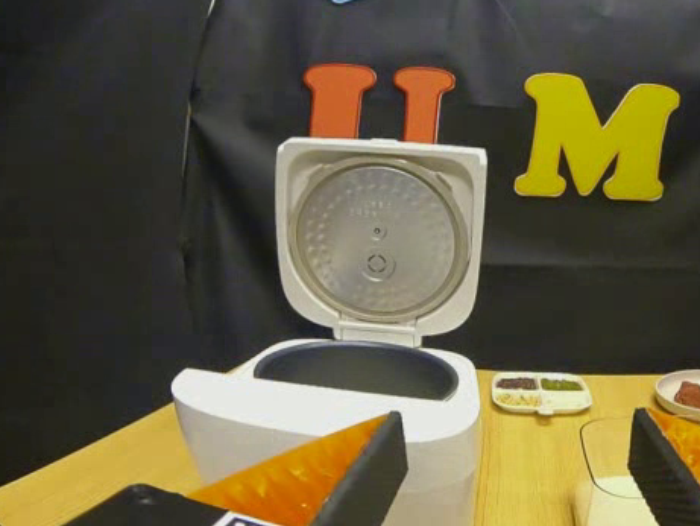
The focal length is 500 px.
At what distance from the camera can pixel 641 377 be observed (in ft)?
2.347

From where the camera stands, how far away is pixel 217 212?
1.016m

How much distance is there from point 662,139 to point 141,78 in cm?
107.2

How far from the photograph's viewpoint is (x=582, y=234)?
2.917 feet

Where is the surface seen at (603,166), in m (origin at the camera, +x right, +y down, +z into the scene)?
(0.494, -0.216, 0.843)

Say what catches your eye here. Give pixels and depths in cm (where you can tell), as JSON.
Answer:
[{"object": "divided dish", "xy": [541, 394], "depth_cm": 66.6}, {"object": "white rice cooker", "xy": [328, 423]}]

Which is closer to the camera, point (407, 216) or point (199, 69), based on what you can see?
point (407, 216)

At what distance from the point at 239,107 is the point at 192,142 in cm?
13.4

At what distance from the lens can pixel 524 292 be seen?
93.6 cm

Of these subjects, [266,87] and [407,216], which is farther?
[266,87]

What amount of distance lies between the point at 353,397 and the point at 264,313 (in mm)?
740

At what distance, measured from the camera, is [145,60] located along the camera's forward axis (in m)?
0.844

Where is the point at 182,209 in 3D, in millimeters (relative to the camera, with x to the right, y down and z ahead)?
(-372, -116, 1011)

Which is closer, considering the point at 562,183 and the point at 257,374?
the point at 257,374

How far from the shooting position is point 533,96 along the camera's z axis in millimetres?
843

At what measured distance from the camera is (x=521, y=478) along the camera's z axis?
45.3 cm

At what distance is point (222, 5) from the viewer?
3.136ft

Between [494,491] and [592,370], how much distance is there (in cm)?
61.3
